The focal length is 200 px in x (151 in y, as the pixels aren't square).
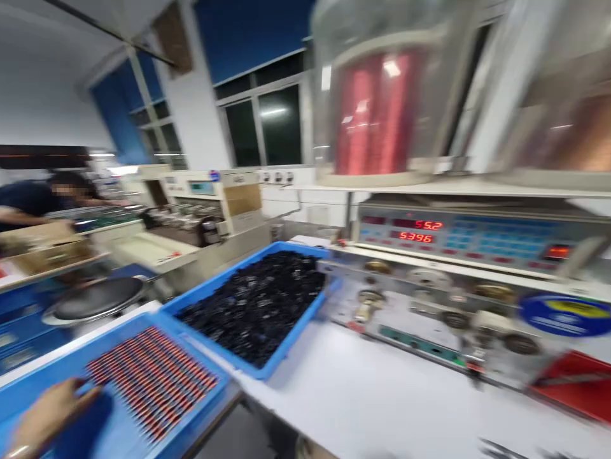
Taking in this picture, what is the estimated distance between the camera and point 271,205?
6.548ft

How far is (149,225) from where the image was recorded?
143.6 centimetres

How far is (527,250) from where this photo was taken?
0.274m

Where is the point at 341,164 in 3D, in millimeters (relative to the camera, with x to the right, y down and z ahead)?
(70, -165, 392)

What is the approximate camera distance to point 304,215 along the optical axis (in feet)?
6.302

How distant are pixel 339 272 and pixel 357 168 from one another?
26.6cm

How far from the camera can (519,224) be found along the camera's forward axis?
0.864 ft

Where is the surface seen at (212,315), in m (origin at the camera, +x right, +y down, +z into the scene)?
(-0.264, 0.321, 0.544)

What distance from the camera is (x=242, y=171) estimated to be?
1216 mm

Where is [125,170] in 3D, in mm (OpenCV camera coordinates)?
(-1767, -765, 1879)

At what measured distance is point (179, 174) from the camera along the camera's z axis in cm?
123.7

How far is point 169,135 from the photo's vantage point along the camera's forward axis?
3.782 metres

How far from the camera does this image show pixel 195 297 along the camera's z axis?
60.1 centimetres

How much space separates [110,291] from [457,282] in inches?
49.82
